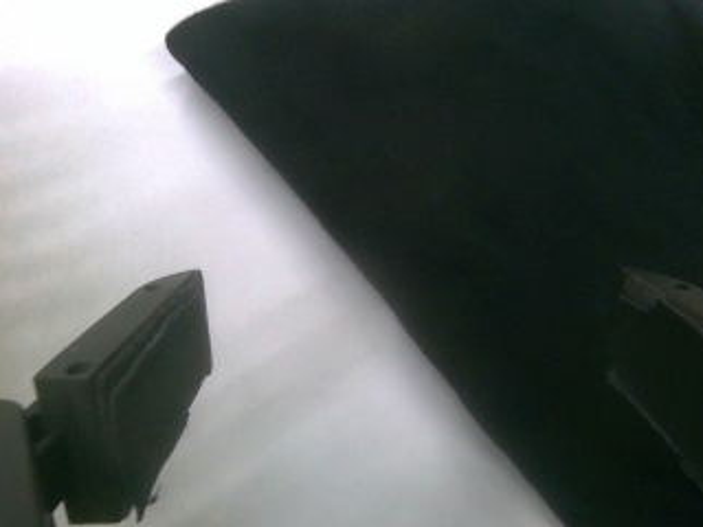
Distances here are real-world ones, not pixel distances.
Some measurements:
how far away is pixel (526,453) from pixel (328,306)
7.2 cm
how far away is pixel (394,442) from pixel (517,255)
7.0 cm
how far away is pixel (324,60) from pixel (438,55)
4.4 cm
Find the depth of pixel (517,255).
15.4 cm
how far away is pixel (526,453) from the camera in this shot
13.4 cm
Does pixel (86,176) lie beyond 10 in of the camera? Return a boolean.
false
